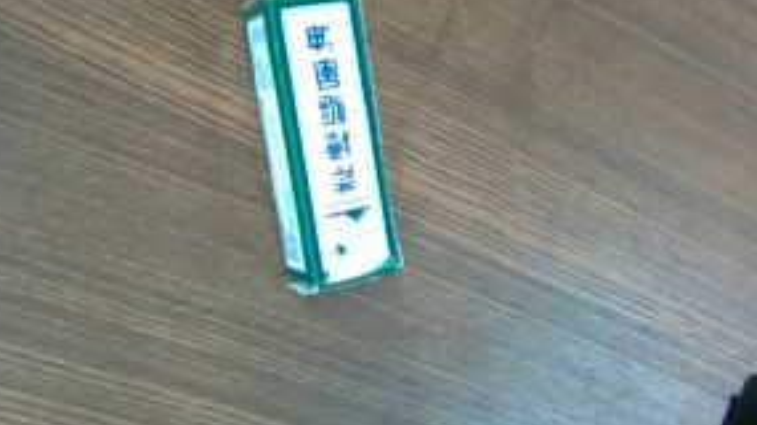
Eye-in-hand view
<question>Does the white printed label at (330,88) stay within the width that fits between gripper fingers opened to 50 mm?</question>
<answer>yes</answer>
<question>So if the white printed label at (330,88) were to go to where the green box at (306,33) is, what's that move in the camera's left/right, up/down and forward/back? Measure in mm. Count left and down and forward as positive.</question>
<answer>(8, -17, -2)</answer>
